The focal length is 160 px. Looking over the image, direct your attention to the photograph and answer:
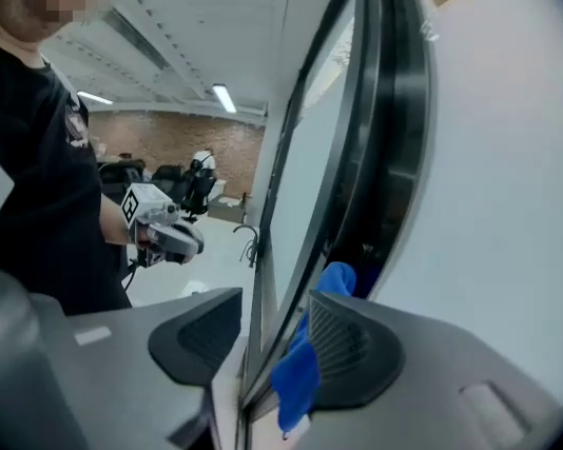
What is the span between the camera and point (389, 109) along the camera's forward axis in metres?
0.242

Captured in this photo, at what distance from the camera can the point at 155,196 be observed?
268 mm

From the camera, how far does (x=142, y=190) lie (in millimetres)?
249

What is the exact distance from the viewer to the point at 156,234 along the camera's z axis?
0.228 metres

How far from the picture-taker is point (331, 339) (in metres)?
0.083

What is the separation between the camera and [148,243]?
0.248 metres

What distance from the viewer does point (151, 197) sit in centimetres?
25.4
